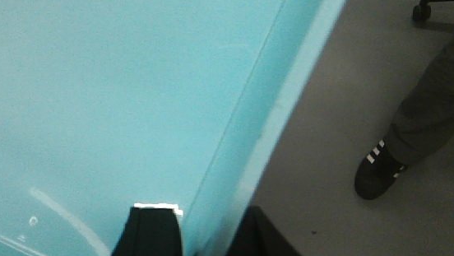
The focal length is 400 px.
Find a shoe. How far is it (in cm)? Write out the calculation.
Location: (377, 173)
Endpoints: (363, 160), (391, 184)
Apparent size = sqrt((391 - 363)^2 + (184 - 160)^2) = 37 px
Real size: about 10.2 cm
Distance from the camera = focal length * real size / apparent size = 400 * 10.2 / 37 = 110.3 cm
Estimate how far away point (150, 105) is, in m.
0.182
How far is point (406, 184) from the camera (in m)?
1.225
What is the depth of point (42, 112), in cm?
18.7
